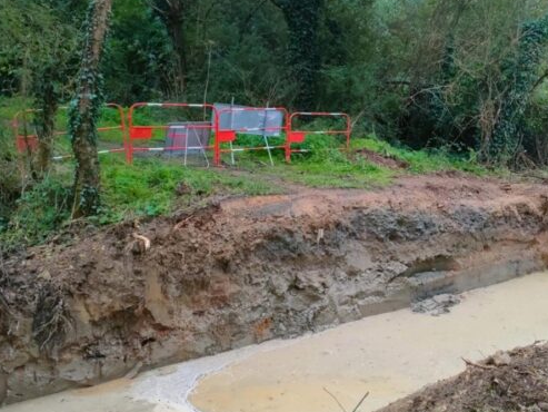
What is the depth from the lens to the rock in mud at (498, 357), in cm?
566.4
